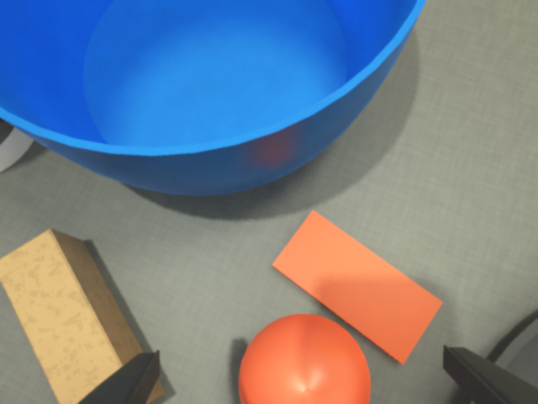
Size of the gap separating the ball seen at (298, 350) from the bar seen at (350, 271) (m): 0.010 metres
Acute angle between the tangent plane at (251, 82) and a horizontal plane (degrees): 0 degrees
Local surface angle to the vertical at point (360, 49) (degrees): 20 degrees
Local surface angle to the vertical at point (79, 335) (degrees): 90 degrees
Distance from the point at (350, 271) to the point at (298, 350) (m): 0.053 metres
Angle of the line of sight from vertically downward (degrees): 15 degrees
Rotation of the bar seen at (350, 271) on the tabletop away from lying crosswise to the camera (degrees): 37 degrees
